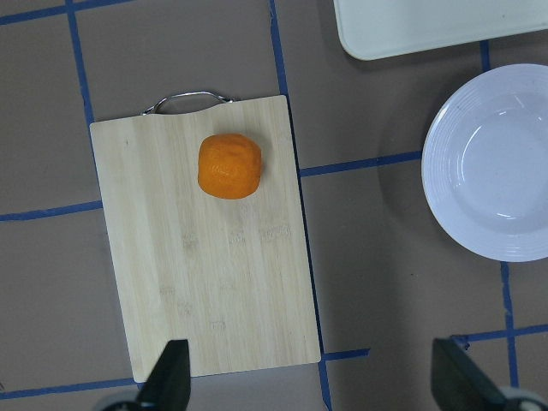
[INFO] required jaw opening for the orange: 6 centimetres.
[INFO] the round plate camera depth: 47 centimetres.
